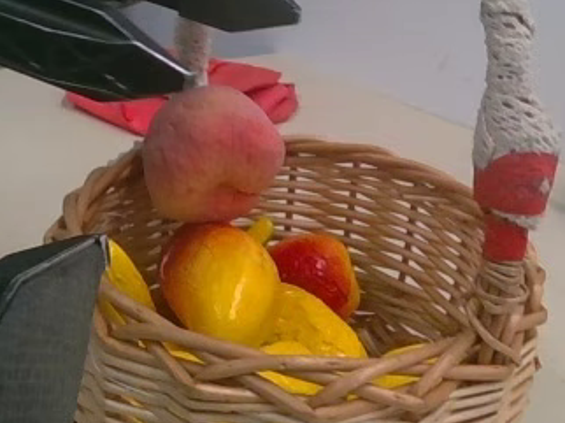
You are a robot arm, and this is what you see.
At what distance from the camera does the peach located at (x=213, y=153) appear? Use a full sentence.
The distance from the camera to the peach located at (x=213, y=153) is 27.3cm.
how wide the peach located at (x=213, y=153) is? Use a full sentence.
The peach located at (x=213, y=153) is roughly 5.8cm across.
